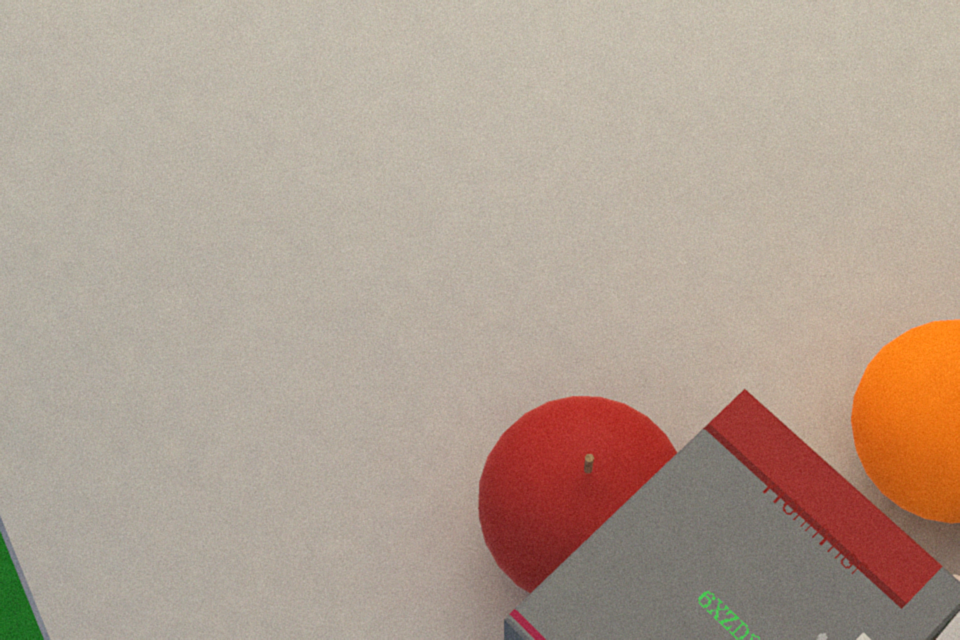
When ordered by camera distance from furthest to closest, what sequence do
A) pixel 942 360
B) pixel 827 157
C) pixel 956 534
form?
pixel 827 157 → pixel 956 534 → pixel 942 360

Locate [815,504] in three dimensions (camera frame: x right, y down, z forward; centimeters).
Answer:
(6.8, 3.8, 38.4)

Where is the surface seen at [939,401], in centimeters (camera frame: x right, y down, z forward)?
(13.8, 2.4, 56.3)

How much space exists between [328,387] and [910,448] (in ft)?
0.628

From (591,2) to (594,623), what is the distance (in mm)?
362

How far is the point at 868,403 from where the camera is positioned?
1.902 feet

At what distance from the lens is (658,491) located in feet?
1.265

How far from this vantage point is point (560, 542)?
0.550 meters

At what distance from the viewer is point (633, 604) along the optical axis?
376 millimetres

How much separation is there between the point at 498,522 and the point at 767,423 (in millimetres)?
183

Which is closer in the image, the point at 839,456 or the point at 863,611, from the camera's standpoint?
the point at 863,611

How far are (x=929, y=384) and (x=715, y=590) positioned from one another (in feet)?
0.694

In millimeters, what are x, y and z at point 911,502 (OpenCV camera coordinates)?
(133, 56, 579)

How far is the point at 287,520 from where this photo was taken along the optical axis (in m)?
0.611

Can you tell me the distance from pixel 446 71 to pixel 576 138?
54 millimetres

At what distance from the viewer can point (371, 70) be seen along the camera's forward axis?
0.679m

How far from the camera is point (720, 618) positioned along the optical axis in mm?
375

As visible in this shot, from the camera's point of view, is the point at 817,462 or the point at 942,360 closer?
the point at 817,462

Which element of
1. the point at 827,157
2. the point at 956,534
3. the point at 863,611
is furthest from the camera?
the point at 827,157

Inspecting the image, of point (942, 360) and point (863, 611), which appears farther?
point (942, 360)

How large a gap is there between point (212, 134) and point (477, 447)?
151mm

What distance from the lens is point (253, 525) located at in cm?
61.0

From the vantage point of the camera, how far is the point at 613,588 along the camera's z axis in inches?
14.85
